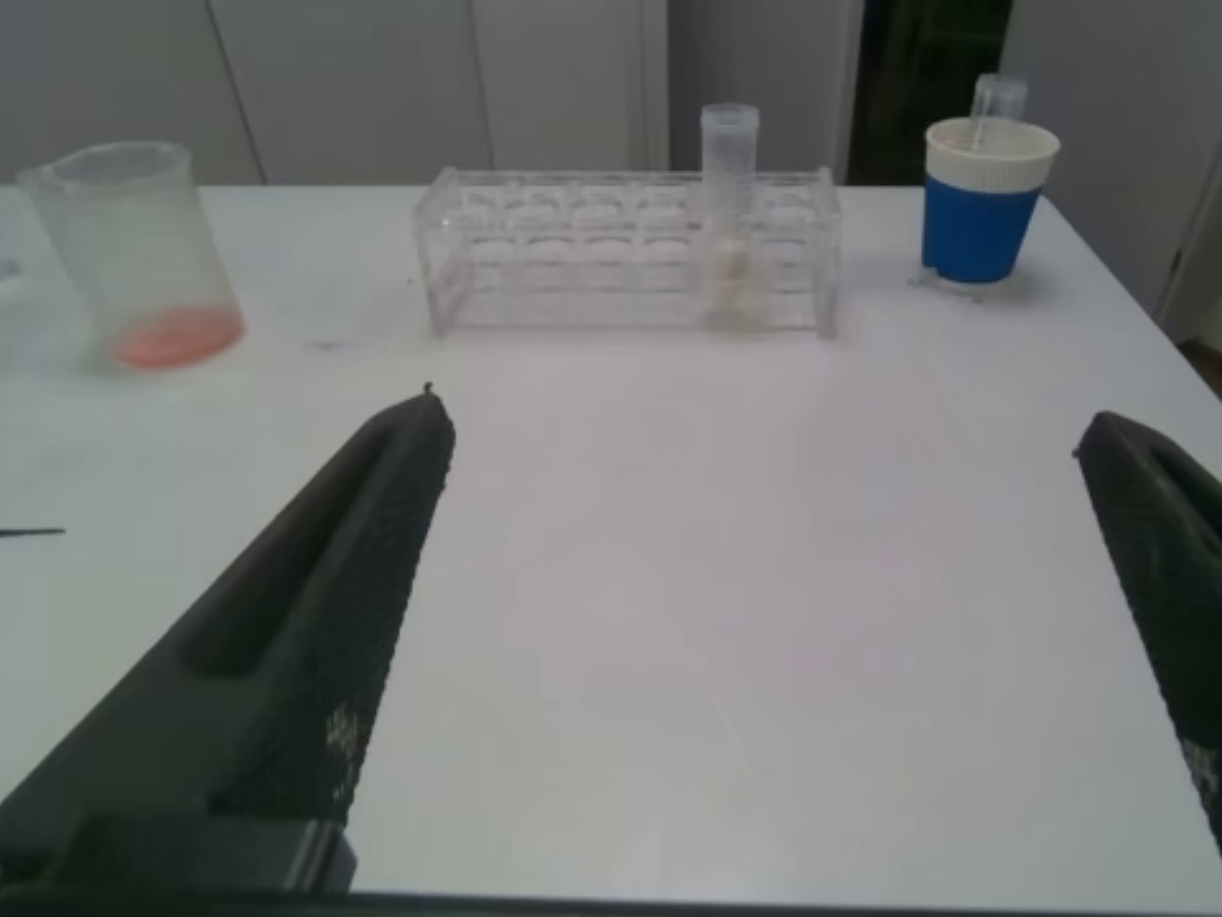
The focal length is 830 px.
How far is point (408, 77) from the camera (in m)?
1.30
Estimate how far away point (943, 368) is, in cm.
45.6
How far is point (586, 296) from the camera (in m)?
0.49
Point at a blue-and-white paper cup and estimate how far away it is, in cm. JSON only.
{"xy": [983, 187], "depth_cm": 48.1}
